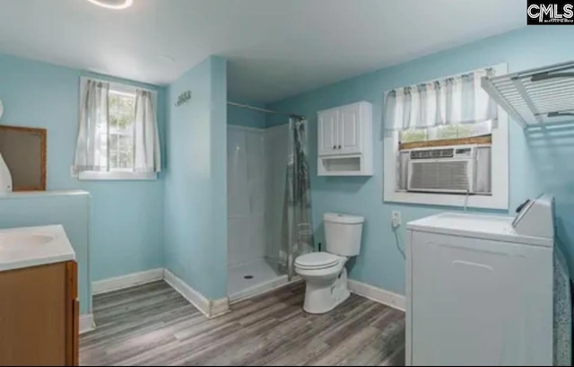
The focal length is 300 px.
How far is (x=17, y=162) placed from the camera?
2.54 metres

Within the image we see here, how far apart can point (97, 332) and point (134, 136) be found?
1910 mm

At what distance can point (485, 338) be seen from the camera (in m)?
0.71

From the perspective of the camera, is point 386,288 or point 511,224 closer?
point 511,224

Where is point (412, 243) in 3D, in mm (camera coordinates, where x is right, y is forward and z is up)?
(660, 1581, -317)

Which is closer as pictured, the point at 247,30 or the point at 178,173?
the point at 247,30

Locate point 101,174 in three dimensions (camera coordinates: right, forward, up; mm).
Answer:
(-1845, 2984, 89)

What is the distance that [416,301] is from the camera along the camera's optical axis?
1423 millimetres

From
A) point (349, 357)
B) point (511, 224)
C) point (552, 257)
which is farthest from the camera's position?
point (511, 224)

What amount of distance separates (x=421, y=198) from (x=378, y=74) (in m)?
1.23

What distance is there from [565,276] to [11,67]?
4055mm

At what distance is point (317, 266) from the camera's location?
2547 mm

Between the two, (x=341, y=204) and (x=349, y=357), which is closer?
(x=349, y=357)

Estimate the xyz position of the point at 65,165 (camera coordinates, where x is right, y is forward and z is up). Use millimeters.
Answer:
(-2061, 2781, 167)

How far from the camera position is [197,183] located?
8.95 feet

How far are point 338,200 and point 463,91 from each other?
1496 millimetres

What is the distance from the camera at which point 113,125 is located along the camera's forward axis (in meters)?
3.01

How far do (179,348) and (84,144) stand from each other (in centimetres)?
270

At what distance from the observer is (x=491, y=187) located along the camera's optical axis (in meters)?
2.16

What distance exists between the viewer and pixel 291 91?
11.6ft

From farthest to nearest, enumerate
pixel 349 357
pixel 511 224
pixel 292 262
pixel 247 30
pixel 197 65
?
pixel 292 262
pixel 197 65
pixel 247 30
pixel 511 224
pixel 349 357

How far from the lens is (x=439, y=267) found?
55.6 inches

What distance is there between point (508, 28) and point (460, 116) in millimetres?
618
